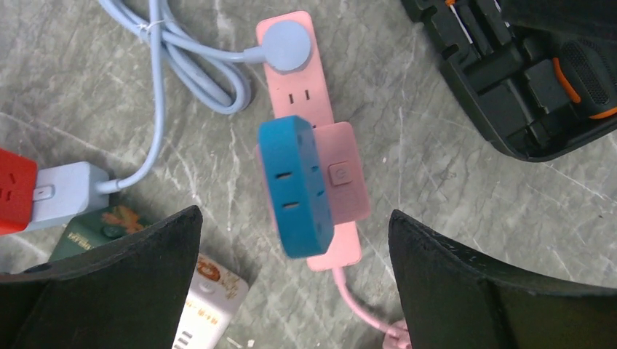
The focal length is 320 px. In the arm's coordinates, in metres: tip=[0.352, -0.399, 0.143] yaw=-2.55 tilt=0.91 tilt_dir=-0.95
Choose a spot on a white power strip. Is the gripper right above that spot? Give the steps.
White power strip: at (217, 290)
Going straight down, the gripper lands at: (294, 213)
Error right in the picture ≈ -0.065 m
Error up in the picture ≈ -0.068 m
Picture right, in the arm's axes = (cos(yaw), sin(yaw)) = (cos(-2.55), sin(-2.55)) = (-0.830, -0.558)
Picture up, in the arm's axes = (-sin(yaw), cos(yaw)) = (0.558, -0.830)
Move = error right × picture right + error up × picture up = -0.065 × (-0.830, -0.558) + (-0.068) × (0.558, -0.830) = (0.016, 0.093) m
New position = tip + move = (0.352, -0.399) + (0.016, 0.093) = (0.368, -0.306) m
Length of the move = √(0.016² + 0.093²) = 0.094 m
Lined up (within 0.02 m)? 0.094 ≥ 0.02, so no
